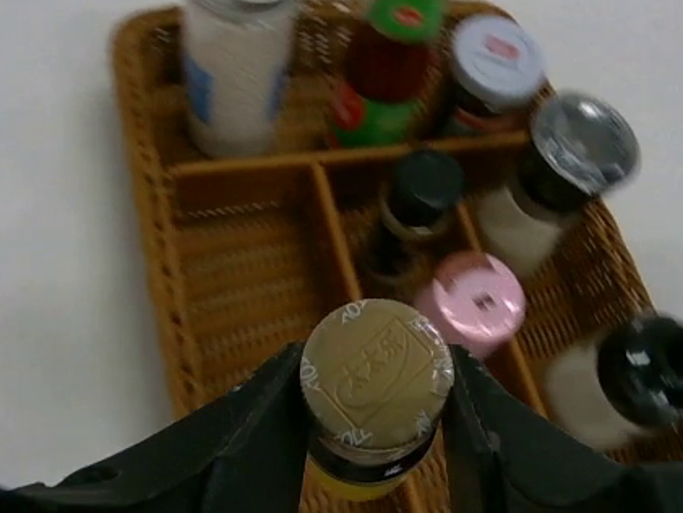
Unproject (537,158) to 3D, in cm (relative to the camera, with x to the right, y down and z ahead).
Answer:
(10.5, -5.2, 33.2)

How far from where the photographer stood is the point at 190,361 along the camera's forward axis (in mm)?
323

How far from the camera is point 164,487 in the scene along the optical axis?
0.223 feet

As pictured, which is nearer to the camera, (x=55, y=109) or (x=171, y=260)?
(x=171, y=260)

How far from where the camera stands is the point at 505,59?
15.73 inches

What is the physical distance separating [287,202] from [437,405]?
31.8 cm

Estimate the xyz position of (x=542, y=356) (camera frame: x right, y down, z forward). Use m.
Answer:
(0.138, 0.068, 0.419)

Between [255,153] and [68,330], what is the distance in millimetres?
160

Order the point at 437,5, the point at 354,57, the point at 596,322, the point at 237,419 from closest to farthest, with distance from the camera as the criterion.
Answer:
the point at 237,419 < the point at 437,5 < the point at 354,57 < the point at 596,322

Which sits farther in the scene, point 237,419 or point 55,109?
point 55,109

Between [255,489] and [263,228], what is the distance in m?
0.339

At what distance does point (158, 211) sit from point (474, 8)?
28.4 cm

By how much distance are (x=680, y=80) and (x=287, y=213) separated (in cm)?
41.7

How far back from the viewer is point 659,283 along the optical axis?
1.558 ft

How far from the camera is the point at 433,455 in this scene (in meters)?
0.375

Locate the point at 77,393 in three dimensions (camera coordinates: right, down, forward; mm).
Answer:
(-148, 77, 365)

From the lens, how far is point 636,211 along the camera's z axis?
1.650 feet

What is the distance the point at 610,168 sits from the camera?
1.074 ft

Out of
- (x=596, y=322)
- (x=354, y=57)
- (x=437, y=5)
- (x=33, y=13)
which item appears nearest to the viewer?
(x=437, y=5)

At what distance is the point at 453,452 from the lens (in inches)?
4.55

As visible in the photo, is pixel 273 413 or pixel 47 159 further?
pixel 47 159

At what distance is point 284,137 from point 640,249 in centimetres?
29.0

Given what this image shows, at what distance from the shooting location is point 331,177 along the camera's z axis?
16.04 inches
